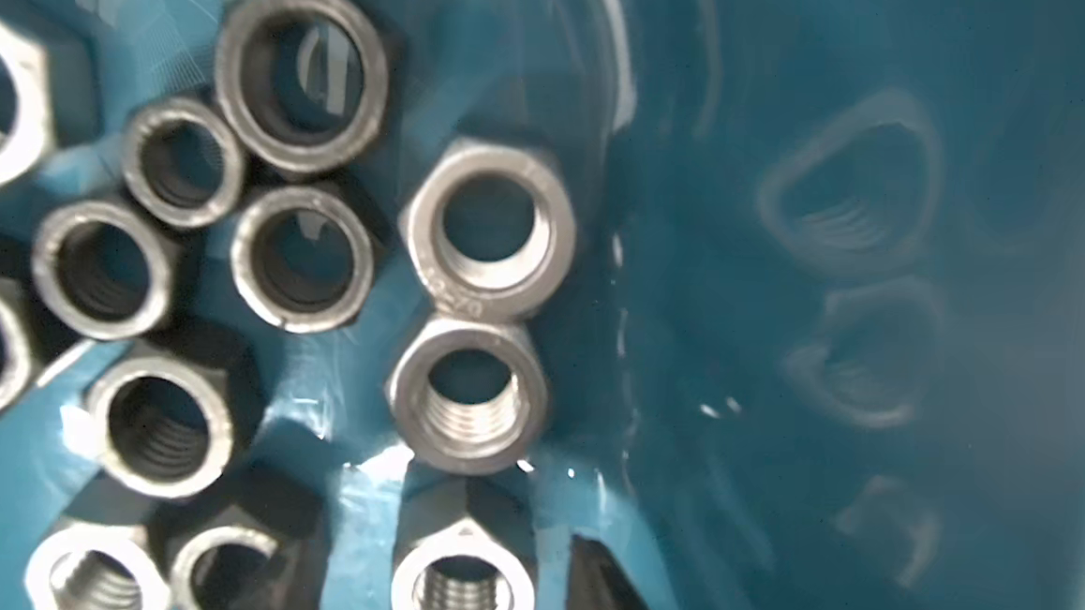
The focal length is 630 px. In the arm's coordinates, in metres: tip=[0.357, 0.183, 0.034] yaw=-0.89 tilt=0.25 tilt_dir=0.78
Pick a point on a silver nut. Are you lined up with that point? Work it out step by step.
Silver nut: pixel (460, 590)
Spot straight below the gripper: (454, 560)
Offset right in the image ≈ 0.001 m
Offset up in the image ≈ -0.010 m
Image right, in the arm's axes = (cos(yaw), sin(yaw)) = (cos(-0.89), sin(-0.89)) = (0.629, -0.777)
Image up, in the arm's axes = (-sin(yaw), cos(yaw)) = (0.777, 0.629)
Move = offset right * image right + offset up * image up = 0.001 * (0.629, -0.777) + (-0.010) * (0.777, 0.629) = (-0.007, -0.007) m
Target = tip + move = (0.357, 0.183) + (-0.007, -0.007) = (0.350, 0.176) m
Distance to move = sqrt((-0.007)^2 + (-0.007)^2) = 0.010 m
Lined up (within 0.02 m)? 0.010 < 0.02, so yes
